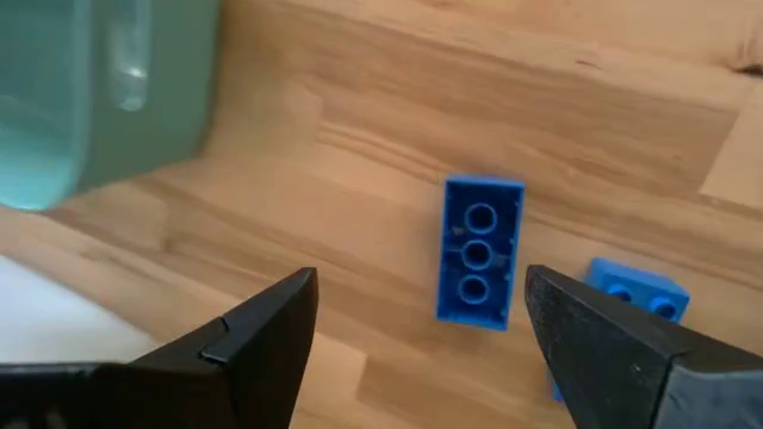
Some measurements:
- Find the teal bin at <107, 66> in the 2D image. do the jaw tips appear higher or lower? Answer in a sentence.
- The jaw tips are lower in the 2D image.
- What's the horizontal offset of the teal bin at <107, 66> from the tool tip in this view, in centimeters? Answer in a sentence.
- Taken left-right from the claw, the teal bin at <107, 66> is located 11.0 centimeters left.
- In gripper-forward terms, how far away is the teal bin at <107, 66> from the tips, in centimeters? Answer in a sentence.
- Along the tool axis, the teal bin at <107, 66> sits beyond the tool tip by 5.0 centimeters.
